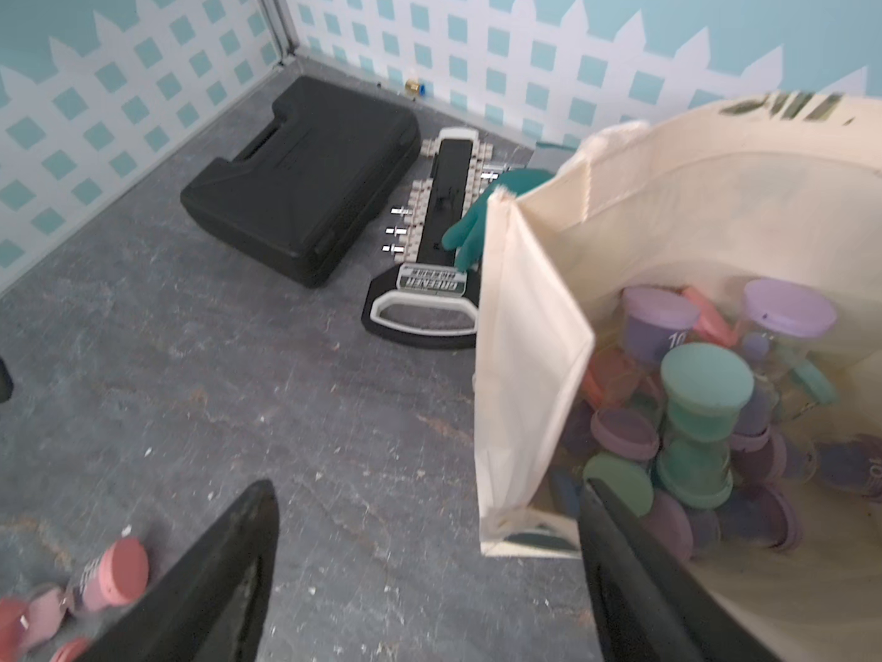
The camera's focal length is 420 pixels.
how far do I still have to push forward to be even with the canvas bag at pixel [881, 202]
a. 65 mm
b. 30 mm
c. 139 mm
c
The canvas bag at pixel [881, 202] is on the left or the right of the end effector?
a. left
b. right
b
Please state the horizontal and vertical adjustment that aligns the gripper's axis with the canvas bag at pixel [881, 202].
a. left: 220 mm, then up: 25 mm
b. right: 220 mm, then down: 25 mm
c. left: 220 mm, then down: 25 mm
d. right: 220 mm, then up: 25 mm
d
